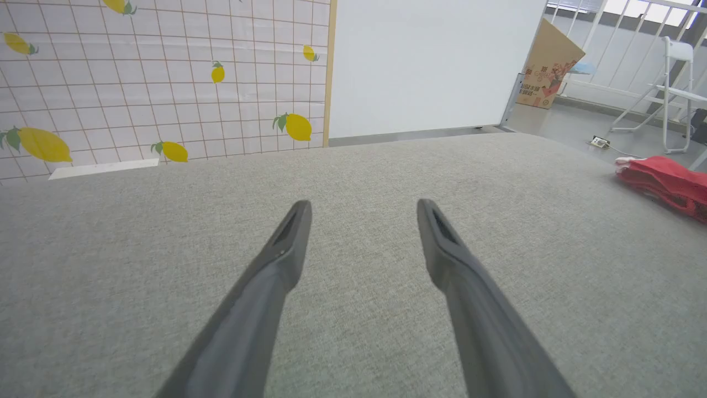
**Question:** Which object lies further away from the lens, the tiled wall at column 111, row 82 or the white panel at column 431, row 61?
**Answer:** the white panel

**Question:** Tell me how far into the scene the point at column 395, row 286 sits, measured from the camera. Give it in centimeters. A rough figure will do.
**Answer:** 16 cm

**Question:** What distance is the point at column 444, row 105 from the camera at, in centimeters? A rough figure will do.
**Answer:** 124 cm

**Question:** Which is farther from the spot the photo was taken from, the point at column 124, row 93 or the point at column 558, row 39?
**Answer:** the point at column 558, row 39

